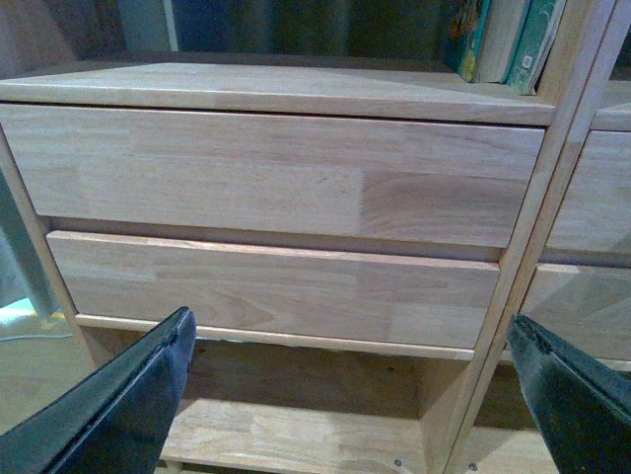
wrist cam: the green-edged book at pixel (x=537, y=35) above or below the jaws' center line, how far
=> Just 5.4 centimetres up.
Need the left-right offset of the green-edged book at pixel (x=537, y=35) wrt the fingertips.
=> 20.7 centimetres right to line up with the green-edged book at pixel (x=537, y=35).
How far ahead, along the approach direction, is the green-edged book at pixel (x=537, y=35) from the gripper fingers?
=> It's 34.8 centimetres.
